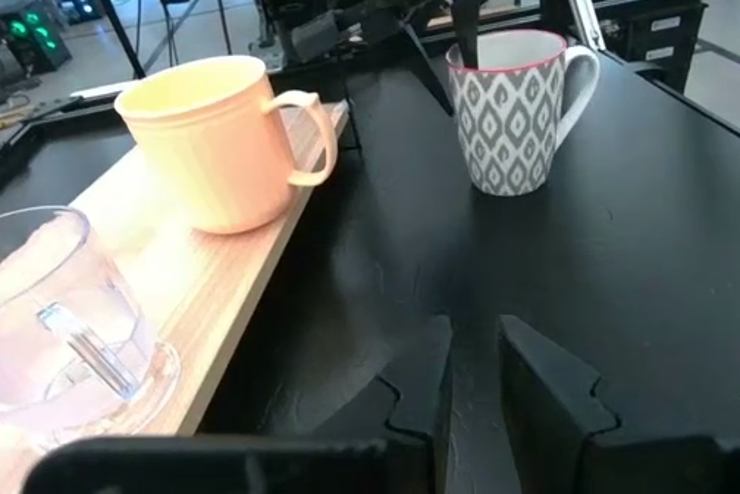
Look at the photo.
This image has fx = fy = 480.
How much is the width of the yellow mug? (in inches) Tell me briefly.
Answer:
Width-wise, the yellow mug comes in at 4 inches.
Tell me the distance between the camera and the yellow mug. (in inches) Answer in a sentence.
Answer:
The yellow mug lies at roughly 10 inches from the camera.
